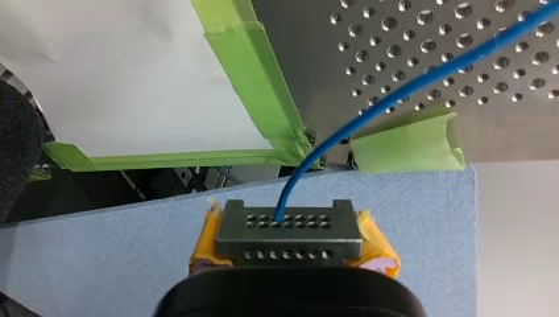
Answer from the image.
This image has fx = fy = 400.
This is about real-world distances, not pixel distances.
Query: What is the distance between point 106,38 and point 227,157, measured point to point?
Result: around 150 millimetres
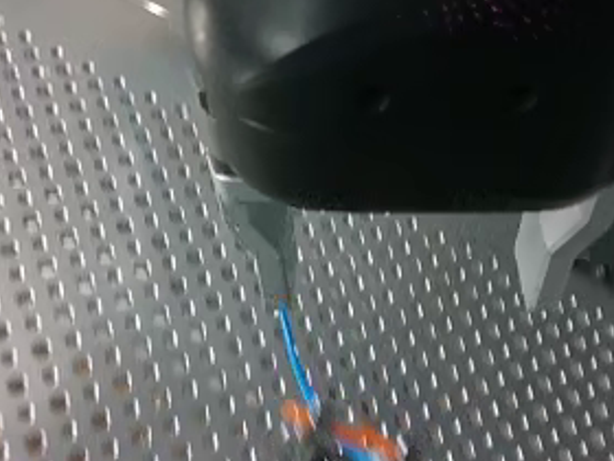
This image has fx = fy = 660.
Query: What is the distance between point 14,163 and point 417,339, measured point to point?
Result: around 240 millimetres
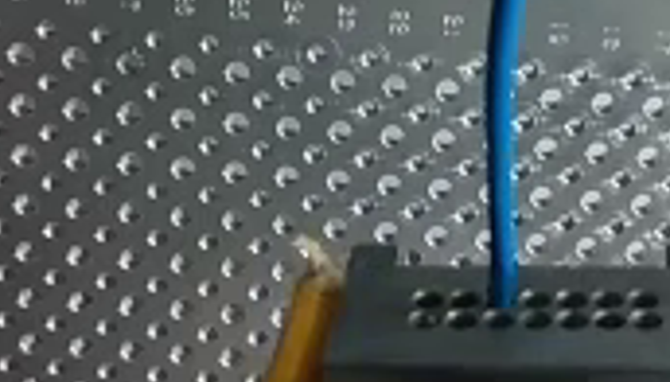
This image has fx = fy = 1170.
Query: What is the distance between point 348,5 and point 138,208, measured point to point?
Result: around 118 millimetres
